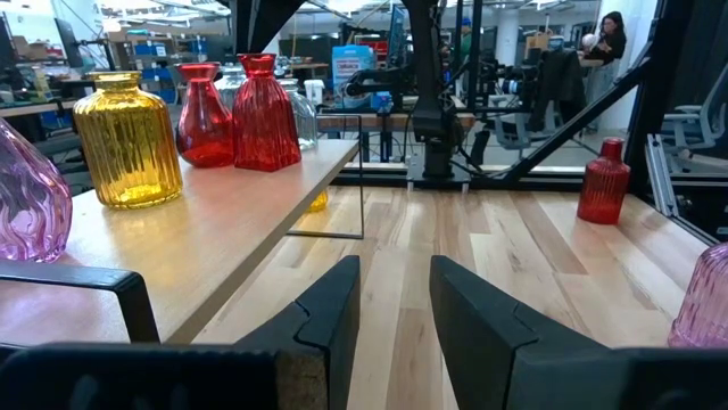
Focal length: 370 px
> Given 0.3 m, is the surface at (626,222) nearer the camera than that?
no
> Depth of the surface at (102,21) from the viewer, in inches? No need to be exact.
147 in
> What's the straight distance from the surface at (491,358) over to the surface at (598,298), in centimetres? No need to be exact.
41 cm
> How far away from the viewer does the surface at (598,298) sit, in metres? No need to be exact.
0.40 m
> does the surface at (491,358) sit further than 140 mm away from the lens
no
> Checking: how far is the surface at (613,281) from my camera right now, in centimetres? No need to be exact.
42 cm
